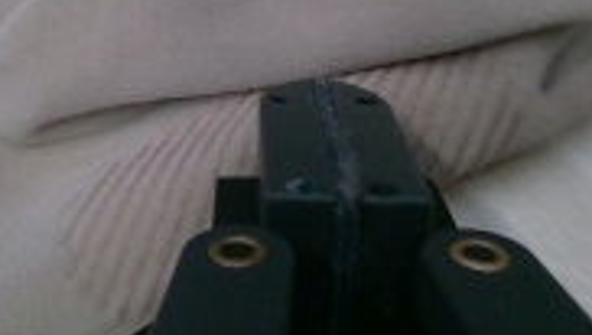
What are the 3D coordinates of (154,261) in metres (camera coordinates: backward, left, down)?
(-0.097, 0.019, 0.013)

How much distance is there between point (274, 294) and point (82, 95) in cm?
5.7

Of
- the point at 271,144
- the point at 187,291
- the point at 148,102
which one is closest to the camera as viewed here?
the point at 187,291

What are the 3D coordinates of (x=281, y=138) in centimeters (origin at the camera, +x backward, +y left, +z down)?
(-8.6, 0.2, -0.4)

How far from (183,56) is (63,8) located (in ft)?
0.083

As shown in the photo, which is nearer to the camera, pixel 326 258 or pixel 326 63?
pixel 326 258

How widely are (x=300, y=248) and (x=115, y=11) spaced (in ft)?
0.188

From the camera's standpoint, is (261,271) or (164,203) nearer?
(261,271)

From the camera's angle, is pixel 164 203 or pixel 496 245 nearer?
pixel 496 245

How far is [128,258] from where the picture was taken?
0.097 meters

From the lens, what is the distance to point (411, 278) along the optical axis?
7.6 cm

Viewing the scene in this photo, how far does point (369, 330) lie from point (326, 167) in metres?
0.018

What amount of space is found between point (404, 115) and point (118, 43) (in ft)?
0.150

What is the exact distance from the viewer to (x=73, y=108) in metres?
0.107

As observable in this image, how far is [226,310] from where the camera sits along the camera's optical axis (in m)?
0.062

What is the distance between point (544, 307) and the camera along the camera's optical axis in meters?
0.064

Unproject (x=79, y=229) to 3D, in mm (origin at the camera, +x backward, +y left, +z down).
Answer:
(-99, 31, 9)

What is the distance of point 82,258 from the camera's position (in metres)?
0.097

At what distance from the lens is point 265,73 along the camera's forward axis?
0.104 metres

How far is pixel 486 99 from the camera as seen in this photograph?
3.91 inches

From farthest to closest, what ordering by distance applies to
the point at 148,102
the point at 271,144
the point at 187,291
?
1. the point at 148,102
2. the point at 271,144
3. the point at 187,291

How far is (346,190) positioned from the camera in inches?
3.01
